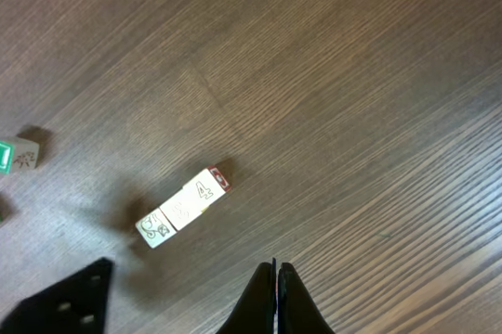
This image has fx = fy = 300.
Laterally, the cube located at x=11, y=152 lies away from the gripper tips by 10.1 inches left.
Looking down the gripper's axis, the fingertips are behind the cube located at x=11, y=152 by 7.6 inches.
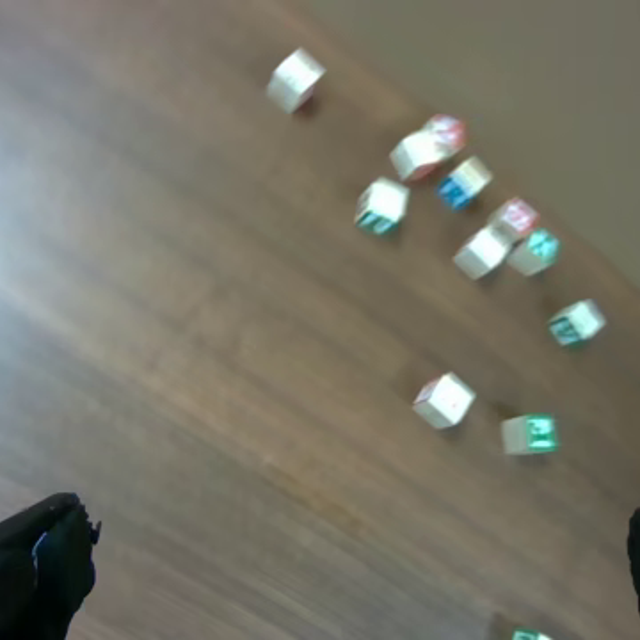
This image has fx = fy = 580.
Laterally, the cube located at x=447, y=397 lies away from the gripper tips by 2.3 inches right.
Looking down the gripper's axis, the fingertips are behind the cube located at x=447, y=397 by 12.5 inches.
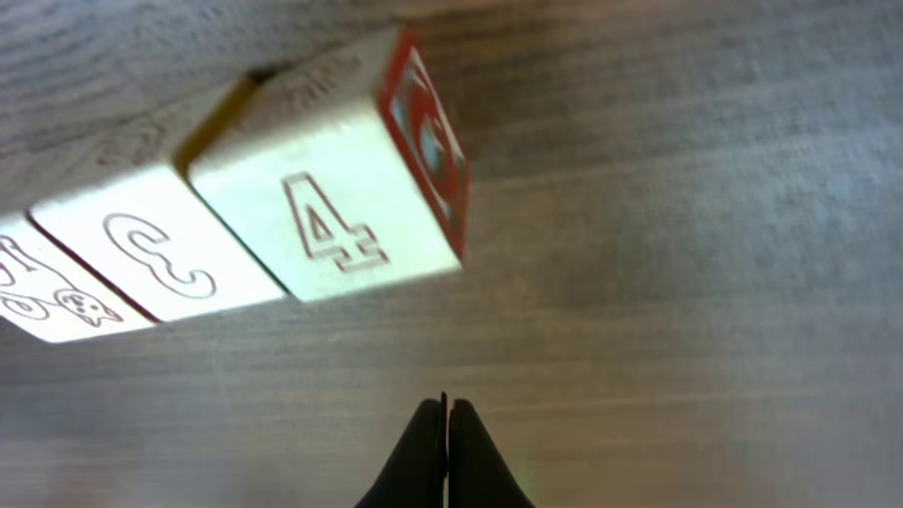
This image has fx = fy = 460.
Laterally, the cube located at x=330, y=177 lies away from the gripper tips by 0.6 inches left.
